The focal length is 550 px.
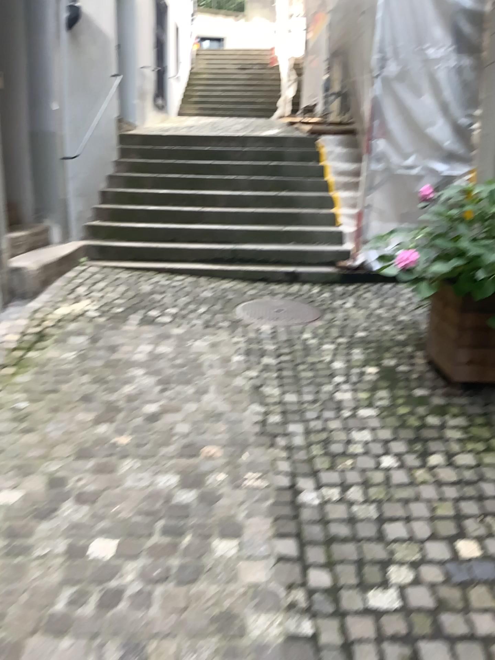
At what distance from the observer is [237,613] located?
1.69 metres

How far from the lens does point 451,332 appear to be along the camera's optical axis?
3.12 metres

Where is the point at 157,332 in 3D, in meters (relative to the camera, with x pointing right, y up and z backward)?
(-0.61, -0.07, -3.80)

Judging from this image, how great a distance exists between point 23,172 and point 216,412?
2.18m

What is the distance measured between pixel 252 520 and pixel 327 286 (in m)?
3.08

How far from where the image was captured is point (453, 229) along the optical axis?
2.69m

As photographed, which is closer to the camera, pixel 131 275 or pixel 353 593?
pixel 353 593

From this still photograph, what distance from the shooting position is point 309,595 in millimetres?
1786

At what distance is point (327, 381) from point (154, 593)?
1.73 m

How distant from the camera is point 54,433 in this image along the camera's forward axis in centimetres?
263

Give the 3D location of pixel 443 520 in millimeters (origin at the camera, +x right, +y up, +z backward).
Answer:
(733, -737, -2053)

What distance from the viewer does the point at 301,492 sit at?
7.51ft

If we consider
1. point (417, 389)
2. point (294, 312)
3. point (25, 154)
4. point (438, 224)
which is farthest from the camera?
point (294, 312)

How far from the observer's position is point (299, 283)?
495 cm

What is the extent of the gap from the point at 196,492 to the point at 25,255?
2.66 metres

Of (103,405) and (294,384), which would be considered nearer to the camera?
(103,405)

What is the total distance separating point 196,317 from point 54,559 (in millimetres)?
2406

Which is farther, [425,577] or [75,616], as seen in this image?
[425,577]

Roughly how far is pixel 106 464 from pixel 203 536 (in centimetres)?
62

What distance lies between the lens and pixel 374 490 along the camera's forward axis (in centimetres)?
226

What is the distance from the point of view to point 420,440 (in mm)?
2559

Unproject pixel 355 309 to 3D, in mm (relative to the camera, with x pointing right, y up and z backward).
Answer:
(859, 105, -4332)

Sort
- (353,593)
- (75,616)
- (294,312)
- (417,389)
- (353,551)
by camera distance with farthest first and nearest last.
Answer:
(294,312)
(417,389)
(353,551)
(353,593)
(75,616)
